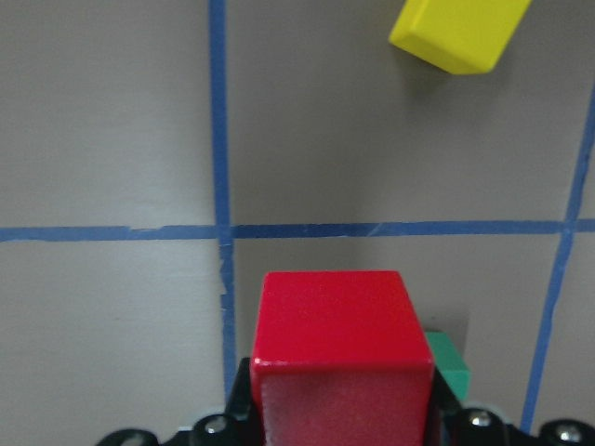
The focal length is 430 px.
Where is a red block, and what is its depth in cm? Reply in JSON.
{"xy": [341, 367], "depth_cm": 11.7}
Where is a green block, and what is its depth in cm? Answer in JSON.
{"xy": [451, 364], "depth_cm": 28.4}
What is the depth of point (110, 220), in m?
0.289
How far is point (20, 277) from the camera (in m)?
0.298
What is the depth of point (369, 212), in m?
0.295
